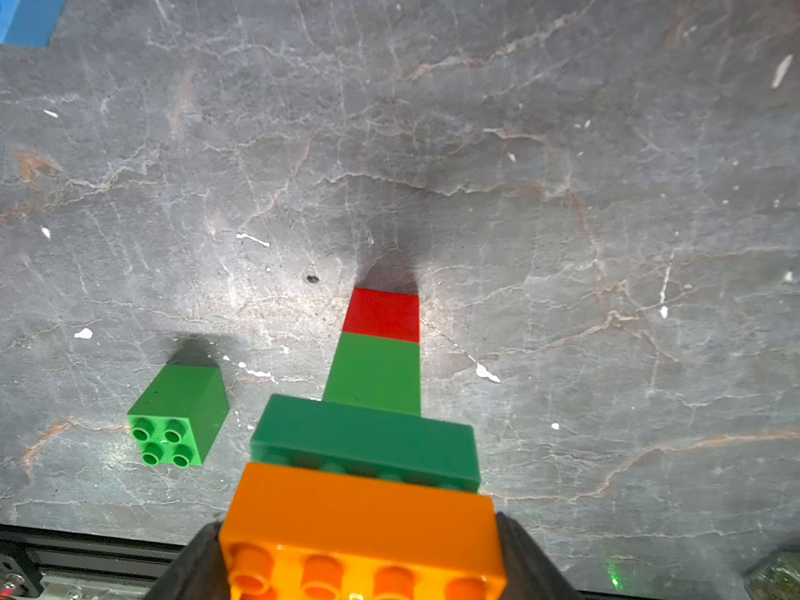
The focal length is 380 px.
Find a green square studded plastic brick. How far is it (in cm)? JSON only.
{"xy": [178, 414], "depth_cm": 18.4}
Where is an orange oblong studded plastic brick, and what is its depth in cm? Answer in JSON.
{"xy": [396, 548], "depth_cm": 8.4}
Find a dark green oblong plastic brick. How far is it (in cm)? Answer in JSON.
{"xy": [317, 435], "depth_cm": 10.7}
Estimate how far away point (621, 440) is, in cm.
21.9
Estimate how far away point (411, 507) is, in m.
0.091
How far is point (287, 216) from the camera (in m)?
0.170
